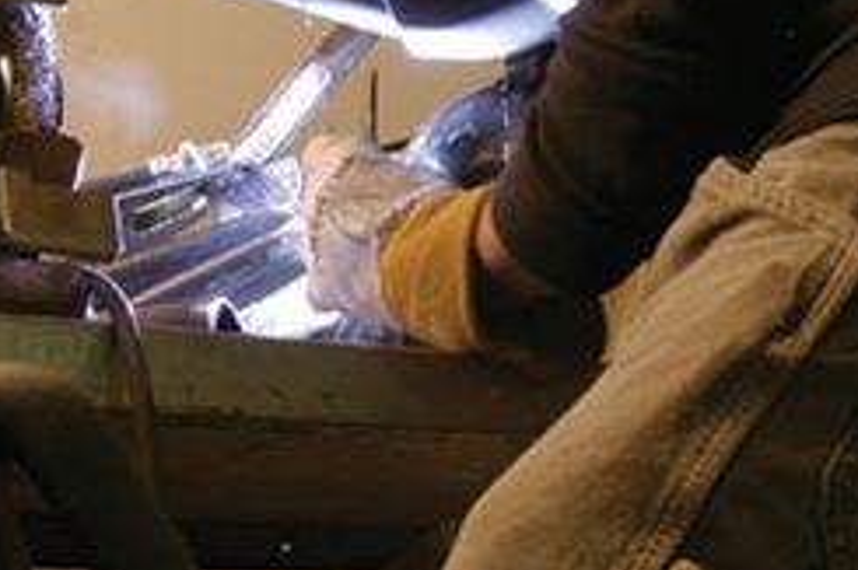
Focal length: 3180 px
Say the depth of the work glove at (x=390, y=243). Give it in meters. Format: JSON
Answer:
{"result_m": 2.21}
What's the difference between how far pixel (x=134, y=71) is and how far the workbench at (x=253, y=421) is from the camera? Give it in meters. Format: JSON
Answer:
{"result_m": 0.89}
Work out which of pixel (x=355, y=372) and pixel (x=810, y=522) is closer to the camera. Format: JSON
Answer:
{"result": "pixel (x=810, y=522)"}
